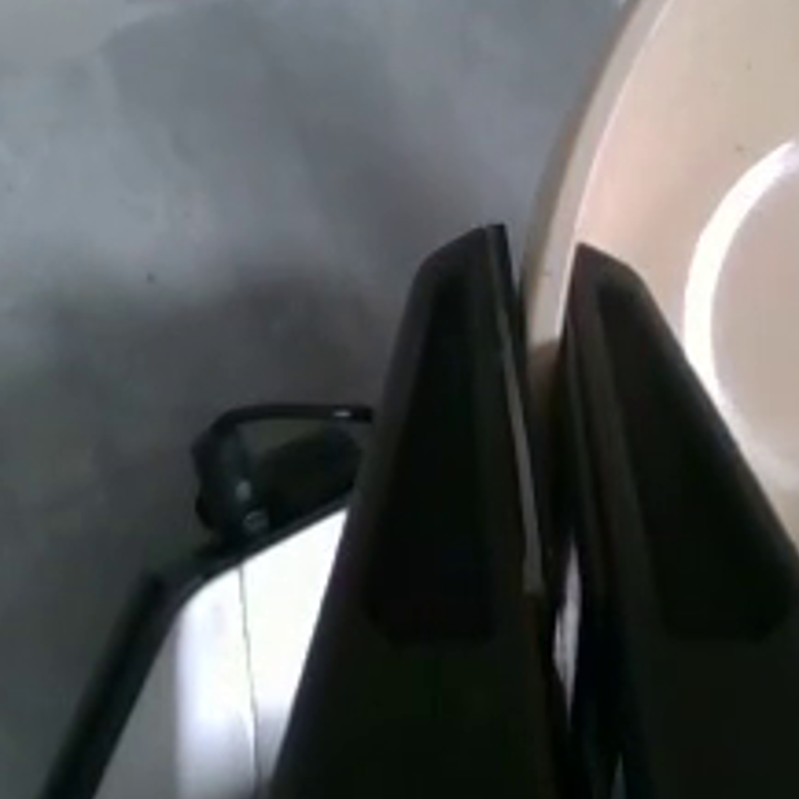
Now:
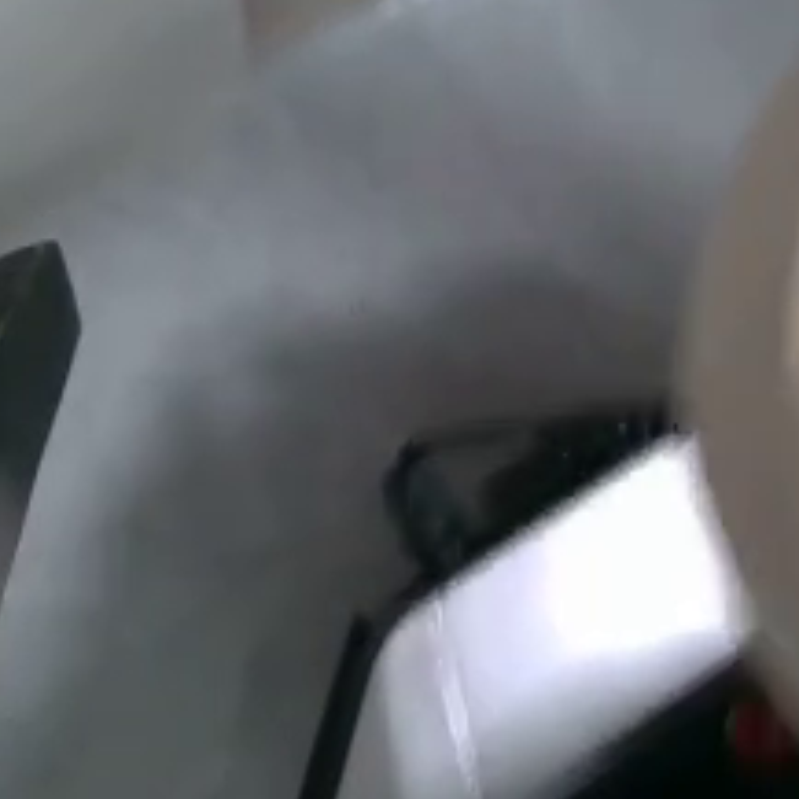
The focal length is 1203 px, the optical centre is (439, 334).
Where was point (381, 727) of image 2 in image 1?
[168, 689]
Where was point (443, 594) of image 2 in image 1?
[243, 561]
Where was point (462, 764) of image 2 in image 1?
[243, 732]
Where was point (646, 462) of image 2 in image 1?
hidden
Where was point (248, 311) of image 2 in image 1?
[39, 260]
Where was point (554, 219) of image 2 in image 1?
[351, 223]
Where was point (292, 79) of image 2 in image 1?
[121, 37]
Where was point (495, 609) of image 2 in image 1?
[293, 582]
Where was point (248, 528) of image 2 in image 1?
[4, 479]
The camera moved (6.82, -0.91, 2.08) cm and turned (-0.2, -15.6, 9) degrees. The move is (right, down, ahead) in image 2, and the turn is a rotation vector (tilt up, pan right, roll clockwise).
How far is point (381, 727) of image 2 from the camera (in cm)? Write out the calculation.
Same point in image 1: (168, 689)
Lens distortion: small
With the camera's turn undone = (168, 689) rotated by (0.2, 15.6, -9) degrees = (556, 690)
Shift in x = 556 − 381 = 175 px
Pixels from centre = 556 − 439 = 117 px
Depth = (focal length × move right − pixels from centre × move ahead) ÷ shift = (1203 × 6.82 − 117 × 2.08) ÷ 175 = (8204.46 − 243.36) ÷ 175 = 7961.1 ÷ 175 = 45.5 cm
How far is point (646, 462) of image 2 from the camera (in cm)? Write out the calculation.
Same point in image 1: hidden, so can't triangulate
Depth ≈ 47.2 cm
